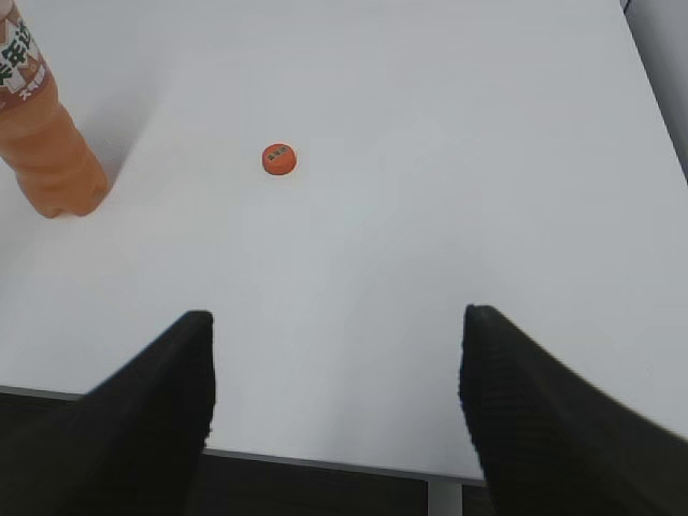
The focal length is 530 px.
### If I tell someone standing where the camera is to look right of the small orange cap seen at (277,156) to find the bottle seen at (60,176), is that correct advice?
No

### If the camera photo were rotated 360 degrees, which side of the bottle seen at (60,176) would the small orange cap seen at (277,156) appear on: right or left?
Right

